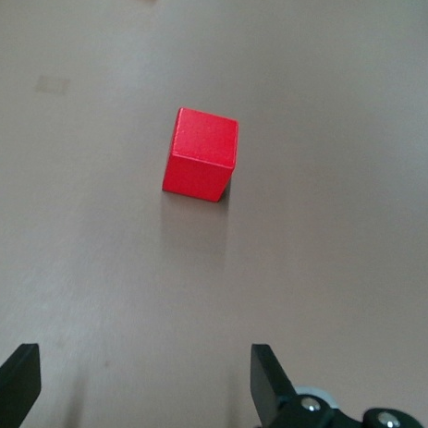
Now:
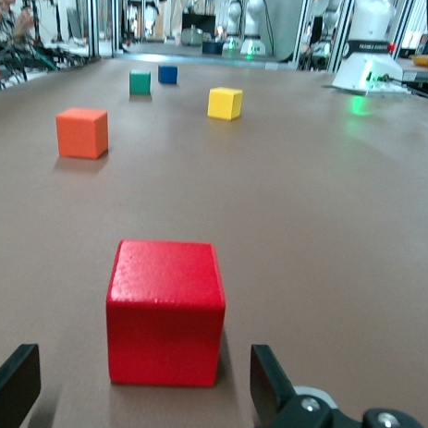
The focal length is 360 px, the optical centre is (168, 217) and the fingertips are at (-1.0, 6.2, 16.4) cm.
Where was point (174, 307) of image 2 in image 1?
[205, 163]
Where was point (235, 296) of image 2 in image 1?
[242, 150]
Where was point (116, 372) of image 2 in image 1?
[166, 185]
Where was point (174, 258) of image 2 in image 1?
[211, 128]
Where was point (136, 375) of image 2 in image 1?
[177, 189]
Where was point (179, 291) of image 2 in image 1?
[210, 154]
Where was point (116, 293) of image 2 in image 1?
[175, 148]
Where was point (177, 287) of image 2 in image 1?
[210, 151]
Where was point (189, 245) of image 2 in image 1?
[222, 119]
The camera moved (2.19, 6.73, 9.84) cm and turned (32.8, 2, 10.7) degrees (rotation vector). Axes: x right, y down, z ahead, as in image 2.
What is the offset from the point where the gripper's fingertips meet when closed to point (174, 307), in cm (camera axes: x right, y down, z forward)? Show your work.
In image 1: (205, 163)
Lens distortion: small
Corrected for the turn = (205, 163) rotated by (-32.8, -2, -10.7) degrees = (204, 372)
Parallax in y = 372 - 307 = 65 px
Pixels from centre = 372 - 217 = 155 px
Depth = (focal length * move down - pixels from centre * move ahead) / parallax = (360 * 6.73 - 155 * 9.84) / 65 = (2422.8 - 1525.2) / 65 = 897.6 / 65 = 13.8 cm
Right of the camera = (x - centre x) * depth / focal length = (174 - 168) * 13.8 / 360 = 0.2 cm
Down from the camera = (y - centre y) * depth / focal length = (307 - 217) * 13.8 / 360 = 3.5 cm
Offset = (right, down, depth) - fingertips = (0.2, 3.5, 13.8) - (-1.0, 6.2, 16.4) = (1.2, -2.7, -2.6) cm
Between the fingers? no
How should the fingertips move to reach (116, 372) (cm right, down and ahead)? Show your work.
In image 1: (166, 185)
Lens distortion: small
Corrected for the turn = (166, 185) rotated by (-32.8, -2, -10.7) degrees = (167, 407)
Parallax in x = 167 - 116 = 51 px
Pixels from centre = 167 - 168 = -1 px
Depth = (focal length * move right - pixels from centre * move ahead) / parallax = (360 * 2.19 - (-1) * 9.84) / 51 = (788.4 - (-9.84)) / 51 = 798.24 / 51 = 15.7 cm
Right of the camera = (x - centre x) * depth / focal length = (116 - 168) * 15.7 / 360 = -2.3 cm
Down from the camera = (y - centre y) * depth / focal length = (372 - 217) * 15.7 / 360 = 6.8 cm
Offset = (right, down, depth) - fingertips = (-2.3, 6.8, 15.7) - (-1.0, 6.2, 16.4) = (-1.3, 0.6, -0.7) cm
Between the fingers? yes
